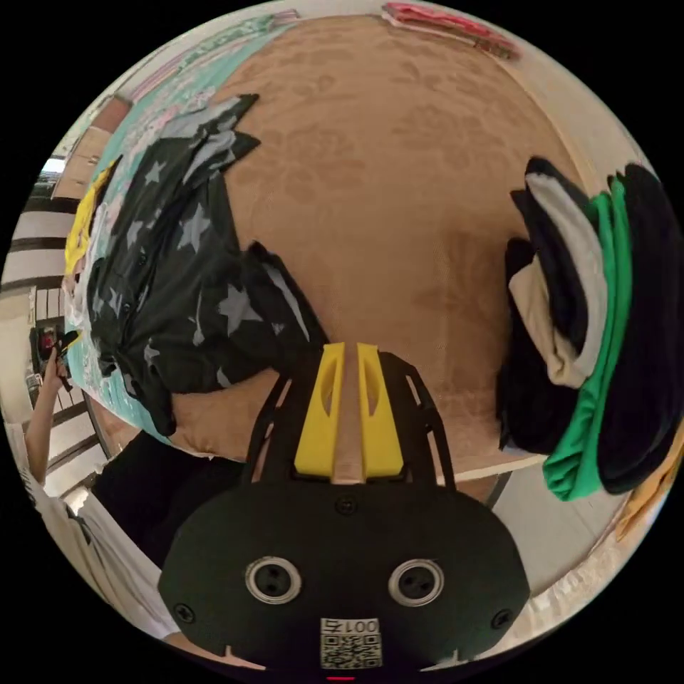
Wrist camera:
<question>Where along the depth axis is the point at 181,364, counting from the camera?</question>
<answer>18.2 cm</answer>
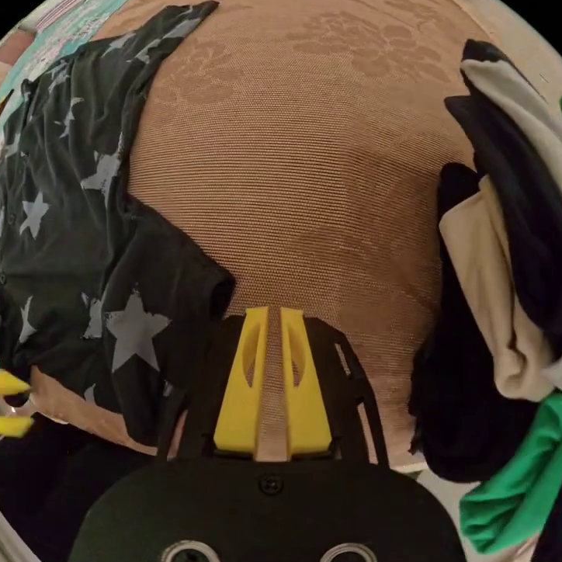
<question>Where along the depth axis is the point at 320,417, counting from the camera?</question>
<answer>6.1 cm</answer>
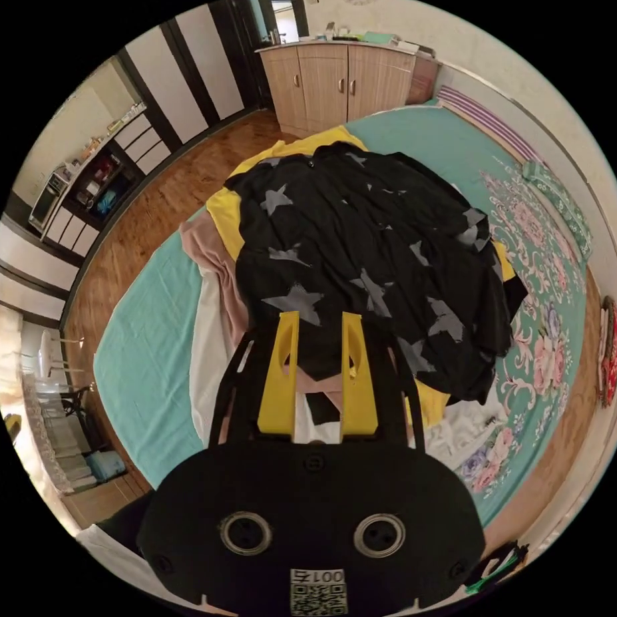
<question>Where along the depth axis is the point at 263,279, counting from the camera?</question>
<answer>24.0 cm</answer>
